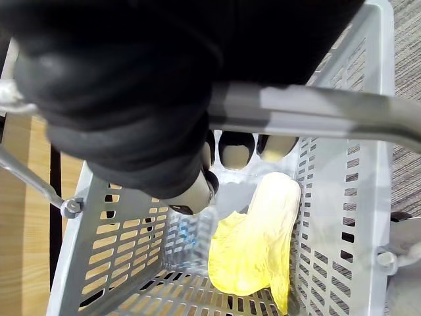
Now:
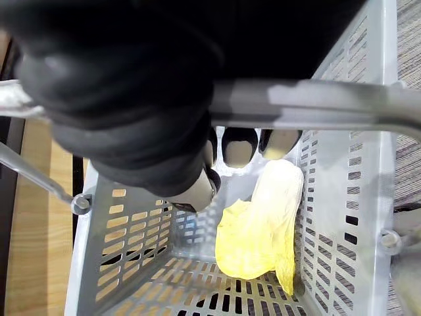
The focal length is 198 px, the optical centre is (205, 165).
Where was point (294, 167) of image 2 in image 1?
[291, 181]
